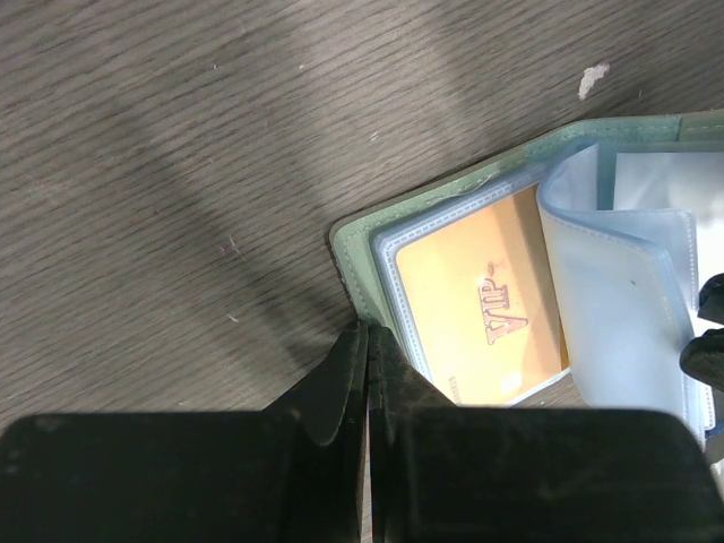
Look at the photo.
The range from the camera to the spot at pixel (378, 45) is 108 mm.
Weighing the spot at pixel (524, 403) against the spot at pixel (503, 114) for camera distance, the nearer is the spot at pixel (503, 114).
A string stretched from the spot at pixel (588, 45) to the spot at pixel (652, 379) would measure 91 mm.
